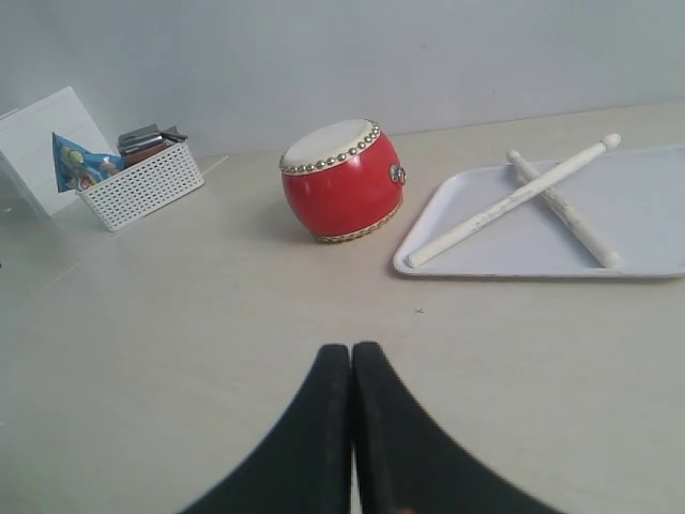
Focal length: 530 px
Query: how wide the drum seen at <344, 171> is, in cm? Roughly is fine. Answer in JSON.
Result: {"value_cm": 14}
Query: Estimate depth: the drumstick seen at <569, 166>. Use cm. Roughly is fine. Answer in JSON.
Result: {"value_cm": 51}
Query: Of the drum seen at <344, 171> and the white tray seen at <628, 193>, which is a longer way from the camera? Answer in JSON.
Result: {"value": "drum"}
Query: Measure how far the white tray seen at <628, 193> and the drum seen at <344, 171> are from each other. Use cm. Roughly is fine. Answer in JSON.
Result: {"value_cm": 27}
